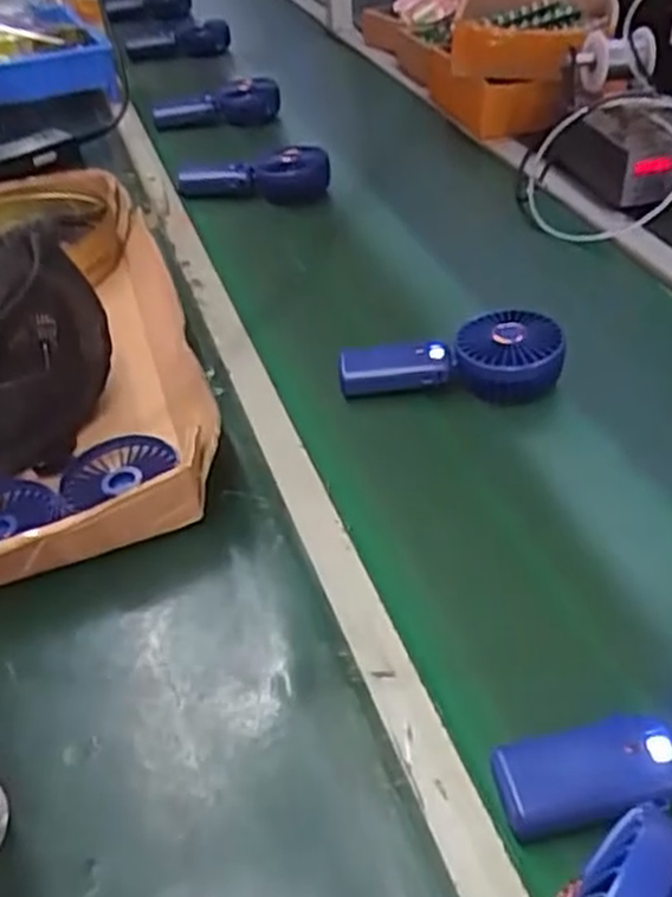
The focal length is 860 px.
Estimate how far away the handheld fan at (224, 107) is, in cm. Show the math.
Edge pixels: (152, 109), (281, 99)
Actual size ≈ 18.4 cm
Apparent size = √((281 - 152)² + (109 - 99)²) = 129 px
Distance = focal length × actual size / apparent size = 860 × 18.4 / 129 = 122.7 cm
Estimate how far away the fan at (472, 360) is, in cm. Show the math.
Edge pixels: (338, 356), (565, 356)
Actual size ≈ 19.3 cm
Apparent size = 565 - 338 = 227 px
Distance = focal length × actual size / apparent size = 860 × 19.3 / 227 = 73.1 cm
